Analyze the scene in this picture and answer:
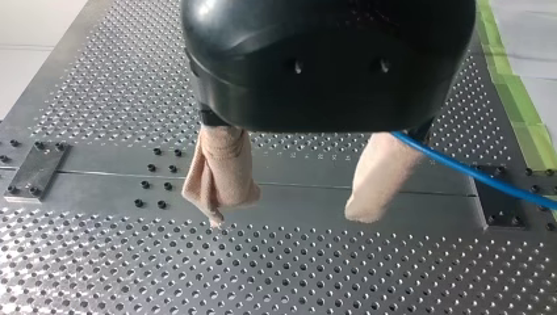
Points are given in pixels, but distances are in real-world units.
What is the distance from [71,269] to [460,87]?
63.9 cm

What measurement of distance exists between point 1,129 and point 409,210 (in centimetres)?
60.9

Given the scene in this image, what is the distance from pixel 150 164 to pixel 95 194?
8.1 centimetres

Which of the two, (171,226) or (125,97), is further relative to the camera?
(125,97)

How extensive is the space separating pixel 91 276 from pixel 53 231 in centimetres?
8.7

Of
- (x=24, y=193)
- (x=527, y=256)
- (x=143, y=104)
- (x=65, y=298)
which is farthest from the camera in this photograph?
(x=143, y=104)

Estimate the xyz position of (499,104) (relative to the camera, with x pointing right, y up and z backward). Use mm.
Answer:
(352, 107, -651)

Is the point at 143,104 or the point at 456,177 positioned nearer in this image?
the point at 456,177

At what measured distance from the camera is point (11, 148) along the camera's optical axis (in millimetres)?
582

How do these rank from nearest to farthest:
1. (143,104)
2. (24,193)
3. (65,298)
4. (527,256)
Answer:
(65,298), (527,256), (24,193), (143,104)

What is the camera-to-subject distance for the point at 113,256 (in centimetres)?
48.0

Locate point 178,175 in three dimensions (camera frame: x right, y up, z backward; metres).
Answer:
(-0.146, -0.007, -0.556)

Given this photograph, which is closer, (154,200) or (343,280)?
(343,280)

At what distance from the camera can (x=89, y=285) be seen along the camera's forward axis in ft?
1.500

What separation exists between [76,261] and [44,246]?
5.0cm

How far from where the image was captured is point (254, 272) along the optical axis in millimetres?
468

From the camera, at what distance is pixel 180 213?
517mm

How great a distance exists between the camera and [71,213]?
517 millimetres

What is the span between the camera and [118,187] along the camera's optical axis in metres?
0.543

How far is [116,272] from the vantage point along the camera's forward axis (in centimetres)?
46.7

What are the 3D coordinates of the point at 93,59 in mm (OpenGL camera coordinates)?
(-340, 198, -721)

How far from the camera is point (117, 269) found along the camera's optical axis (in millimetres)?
470

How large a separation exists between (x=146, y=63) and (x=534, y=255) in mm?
662
